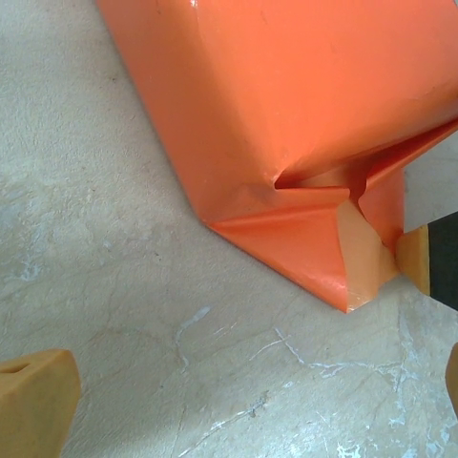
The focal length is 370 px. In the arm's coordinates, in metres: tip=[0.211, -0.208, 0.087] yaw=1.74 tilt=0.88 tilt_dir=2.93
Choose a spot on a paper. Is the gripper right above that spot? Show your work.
Paper: pixel (317, 95)
Spot straight below the gripper: (187, 360)
Gap right in the picture ≈ 0.020 m
Gap up in the picture ≈ 0.087 m
Picture right, in the arm's axes = (cos(yaw), sin(yaw)) = (cos(1.74), sin(1.74)) = (-0.168, 0.986)
Picture up, in the arm's axes = (-sin(yaw), cos(yaw)) = (-0.986, -0.168)
Move = gap right × picture right + gap up × picture up = 0.020 × (-0.168, 0.986) + 0.087 × (-0.986, -0.168) = (-0.089, 0.005) m
Target = tip + move = (0.211, -0.208) + (-0.089, 0.005) = (0.122, -0.203) m
Length of the move = √((-0.089)² + 0.005²) = 0.089 m
Lined up (within 0.02 m)? 0.089 ≥ 0.02, so no
